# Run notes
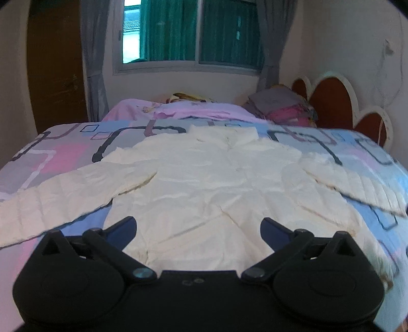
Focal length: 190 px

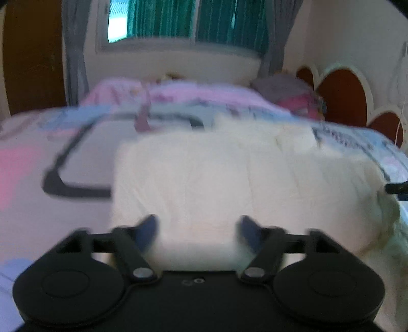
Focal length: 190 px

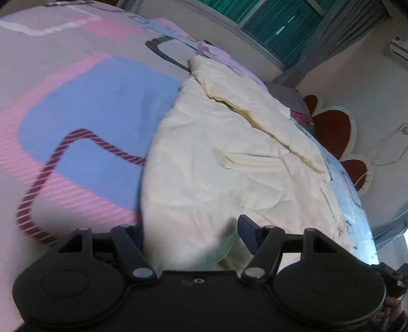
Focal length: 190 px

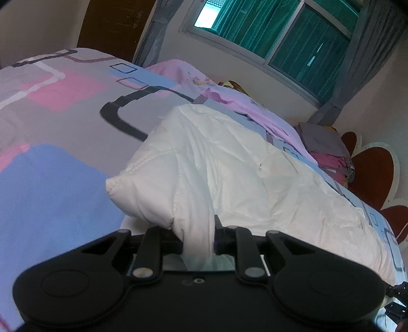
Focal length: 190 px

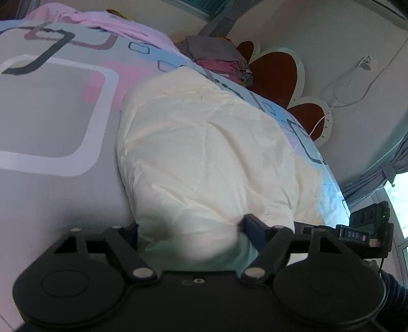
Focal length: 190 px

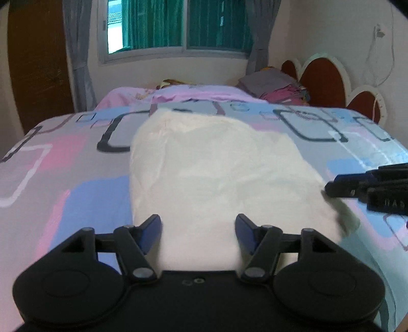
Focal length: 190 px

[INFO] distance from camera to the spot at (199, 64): 174.1 centimetres
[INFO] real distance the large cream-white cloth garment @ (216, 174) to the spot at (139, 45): 205.6 centimetres
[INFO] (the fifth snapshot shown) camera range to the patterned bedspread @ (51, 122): 17.8 centimetres
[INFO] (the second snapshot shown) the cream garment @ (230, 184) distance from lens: 20.7 centimetres
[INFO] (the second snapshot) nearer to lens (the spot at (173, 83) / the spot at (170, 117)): the spot at (170, 117)
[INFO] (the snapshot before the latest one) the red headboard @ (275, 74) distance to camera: 135.2 centimetres
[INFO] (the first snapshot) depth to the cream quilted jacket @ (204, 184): 38.8 centimetres
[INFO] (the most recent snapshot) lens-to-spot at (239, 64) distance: 182.8 centimetres
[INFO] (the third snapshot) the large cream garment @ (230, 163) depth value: 21.8 centimetres
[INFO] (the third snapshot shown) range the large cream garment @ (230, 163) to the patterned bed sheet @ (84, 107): 17.4 centimetres
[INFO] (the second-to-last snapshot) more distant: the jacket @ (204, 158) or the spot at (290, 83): the spot at (290, 83)
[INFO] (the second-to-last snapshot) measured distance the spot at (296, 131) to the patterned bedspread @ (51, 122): 88.9 centimetres
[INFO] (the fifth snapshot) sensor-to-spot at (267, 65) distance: 141.1 centimetres
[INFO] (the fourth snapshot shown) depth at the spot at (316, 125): 154.3 centimetres
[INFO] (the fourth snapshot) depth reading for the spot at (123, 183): 11.0 centimetres
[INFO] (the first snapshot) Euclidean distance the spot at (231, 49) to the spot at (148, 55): 89.2 centimetres
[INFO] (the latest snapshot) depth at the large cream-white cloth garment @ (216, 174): 19.9 centimetres
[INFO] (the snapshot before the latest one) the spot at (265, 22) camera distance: 147.9 centimetres
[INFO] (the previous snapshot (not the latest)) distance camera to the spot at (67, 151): 17.8 centimetres
